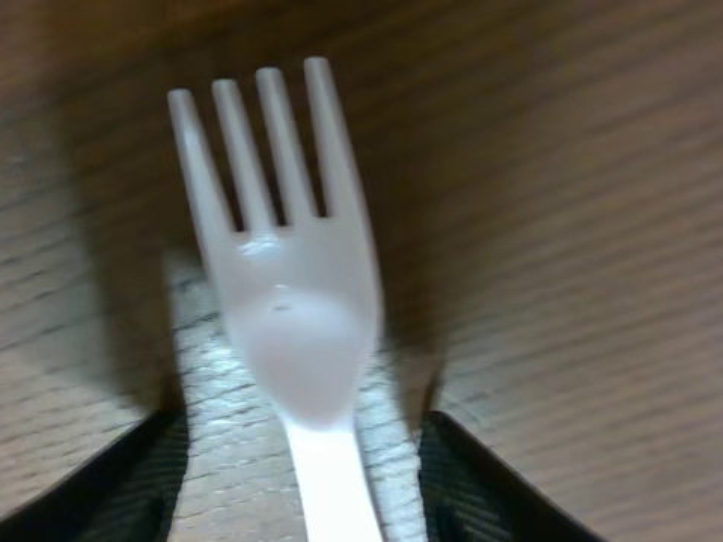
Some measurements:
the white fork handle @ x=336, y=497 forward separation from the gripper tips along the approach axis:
0.5cm
